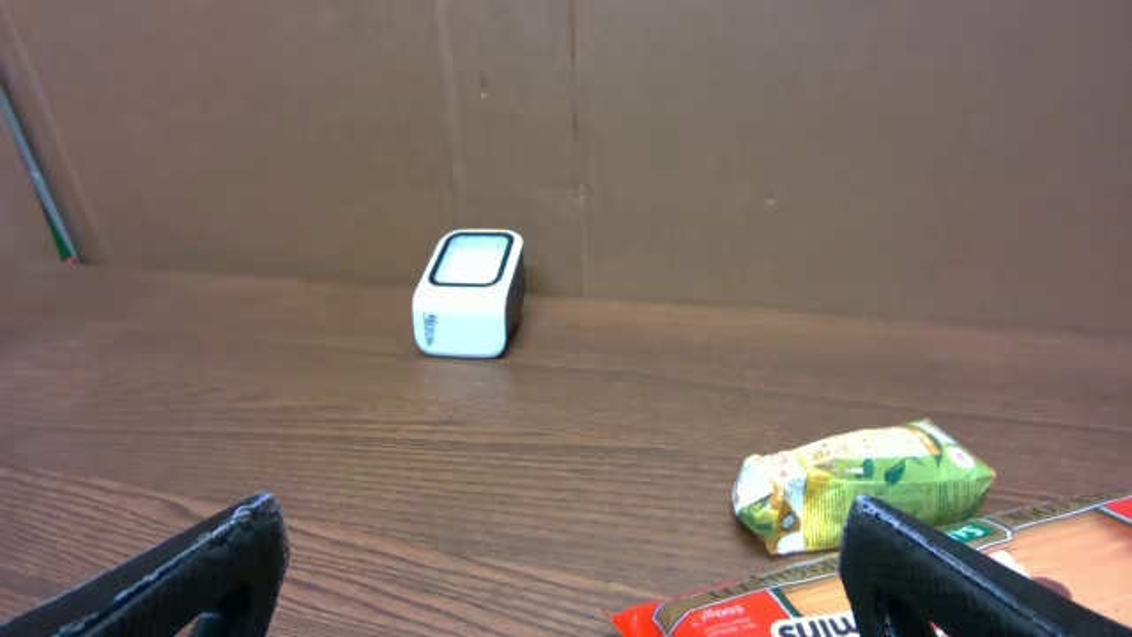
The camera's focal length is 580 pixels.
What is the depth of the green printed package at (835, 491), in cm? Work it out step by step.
Real size ≈ 13.8 cm
Opposite edges: (737, 513), (979, 460)
Apparent size = √((979 − 737)² + (513 − 460)²) = 248 px
Depth = focal length × real size / apparent size = 580 × 13.8 / 248 = 32.3 cm
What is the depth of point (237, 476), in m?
0.397
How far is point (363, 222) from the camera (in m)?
0.712
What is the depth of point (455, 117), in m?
0.620
